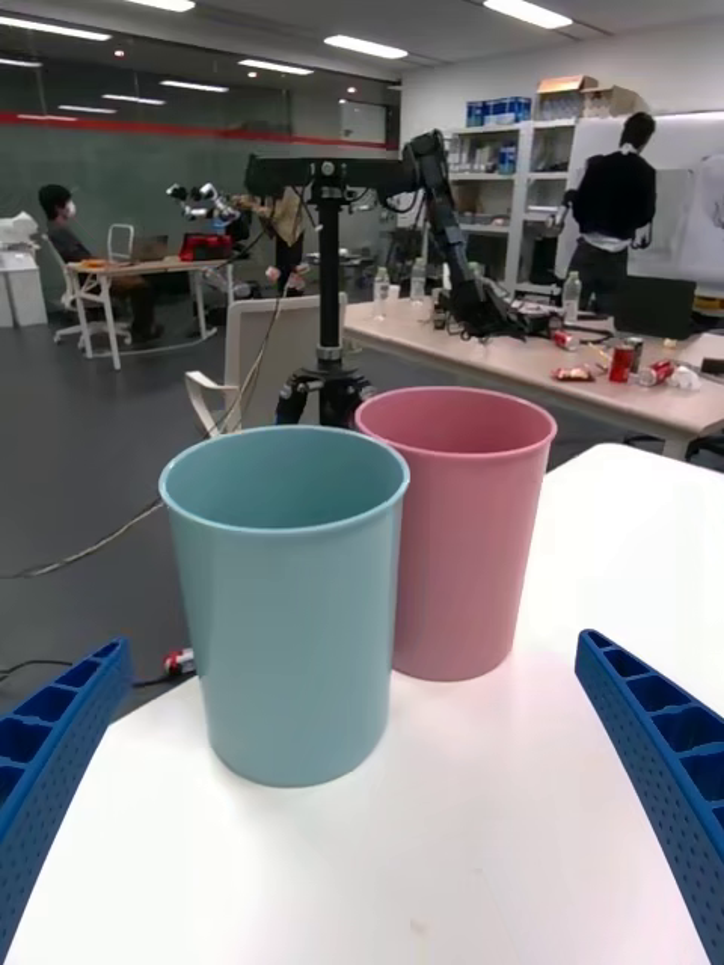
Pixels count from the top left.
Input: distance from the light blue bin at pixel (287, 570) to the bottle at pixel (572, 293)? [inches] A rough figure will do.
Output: About 95in.
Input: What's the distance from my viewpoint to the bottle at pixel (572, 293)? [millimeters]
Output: Depth: 2401mm.
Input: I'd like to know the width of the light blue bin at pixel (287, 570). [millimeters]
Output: Around 139mm, I'd say.
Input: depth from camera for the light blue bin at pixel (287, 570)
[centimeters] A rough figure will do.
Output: It's roughly 34cm from the lens.
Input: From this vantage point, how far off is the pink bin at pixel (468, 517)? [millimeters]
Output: I'd estimate 444mm.
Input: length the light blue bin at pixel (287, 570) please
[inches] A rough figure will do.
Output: It comes to about 10in.
